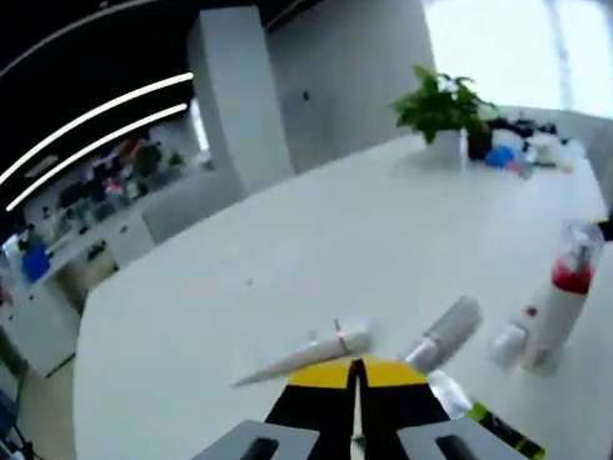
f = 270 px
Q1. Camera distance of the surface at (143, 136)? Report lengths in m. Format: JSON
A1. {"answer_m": 4.100}

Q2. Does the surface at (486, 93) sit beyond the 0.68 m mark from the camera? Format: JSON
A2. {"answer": true}

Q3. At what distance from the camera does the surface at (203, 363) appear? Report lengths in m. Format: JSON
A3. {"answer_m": 0.329}

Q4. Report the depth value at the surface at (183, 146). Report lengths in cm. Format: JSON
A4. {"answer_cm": 462.3}

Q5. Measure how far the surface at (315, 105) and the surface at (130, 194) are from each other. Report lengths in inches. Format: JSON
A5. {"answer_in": 116.5}

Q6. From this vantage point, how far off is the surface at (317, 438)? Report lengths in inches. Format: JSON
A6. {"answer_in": 2.1}

